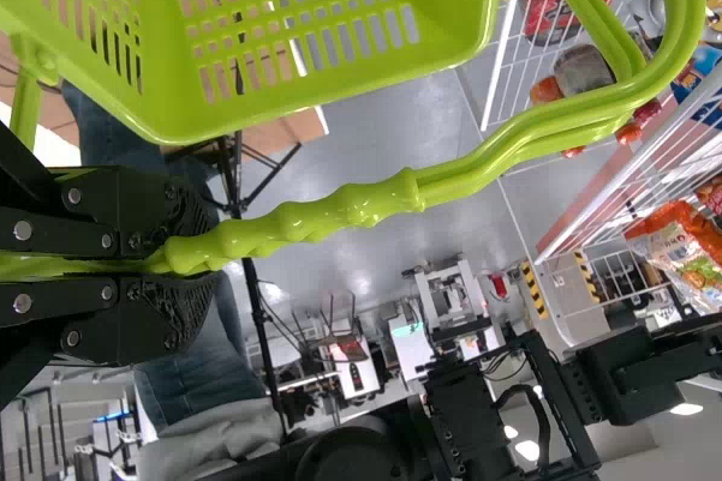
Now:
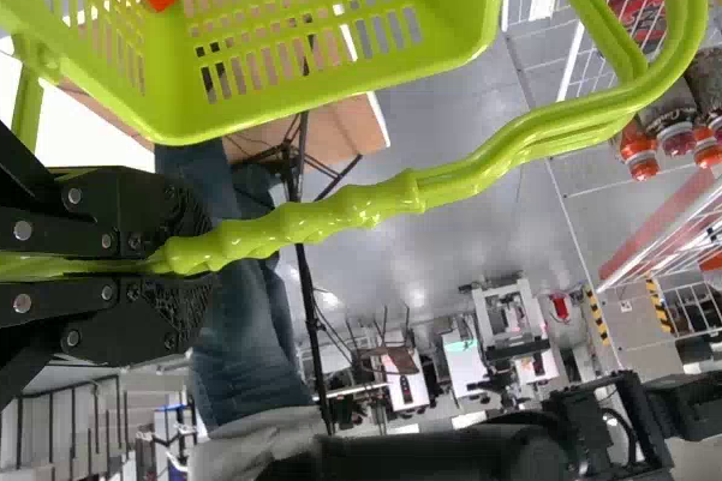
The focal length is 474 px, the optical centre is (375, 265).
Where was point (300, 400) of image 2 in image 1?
[253, 392]
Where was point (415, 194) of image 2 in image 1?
moved
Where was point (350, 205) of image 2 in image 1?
moved
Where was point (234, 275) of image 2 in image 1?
hidden
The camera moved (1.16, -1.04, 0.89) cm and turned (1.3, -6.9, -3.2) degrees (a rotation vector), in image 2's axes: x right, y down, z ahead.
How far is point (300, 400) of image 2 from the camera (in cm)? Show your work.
In image 1: (253, 392)
Lens distortion: small
Without the rotation = (253, 392) rotated by (-1.3, 6.9, 3.2) degrees = (305, 395)
Parallax in x = 305 - 300 = 5 px, too small to triangulate
Depth ≈ 122.6 cm
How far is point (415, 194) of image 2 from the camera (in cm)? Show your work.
In image 1: it moved, so can't triangulate
Depth ≈ 16.7 cm
